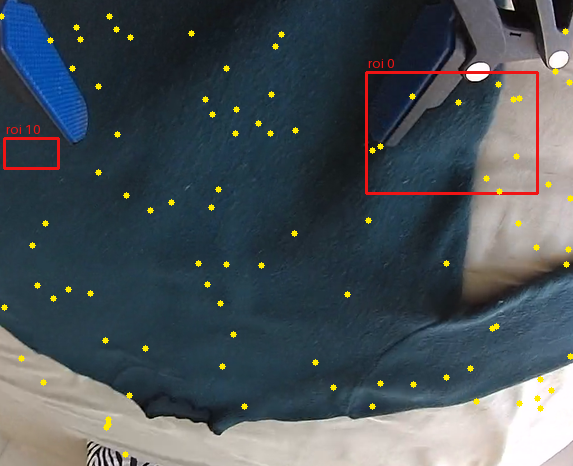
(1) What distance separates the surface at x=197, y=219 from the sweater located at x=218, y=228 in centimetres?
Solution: about 1.5 cm
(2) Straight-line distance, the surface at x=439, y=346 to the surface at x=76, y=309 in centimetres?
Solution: about 33.2 cm
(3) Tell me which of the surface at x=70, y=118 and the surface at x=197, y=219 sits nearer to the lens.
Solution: the surface at x=70, y=118
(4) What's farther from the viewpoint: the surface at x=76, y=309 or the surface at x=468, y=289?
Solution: the surface at x=76, y=309
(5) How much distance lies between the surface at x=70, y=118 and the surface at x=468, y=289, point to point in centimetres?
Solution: about 24.5 cm
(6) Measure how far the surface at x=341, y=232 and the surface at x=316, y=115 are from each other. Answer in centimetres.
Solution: about 7.1 cm
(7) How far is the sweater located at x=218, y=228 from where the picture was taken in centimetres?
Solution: about 21.3 cm
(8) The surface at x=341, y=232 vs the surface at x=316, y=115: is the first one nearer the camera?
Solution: no
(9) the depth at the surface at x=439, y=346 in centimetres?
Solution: about 24.1 cm
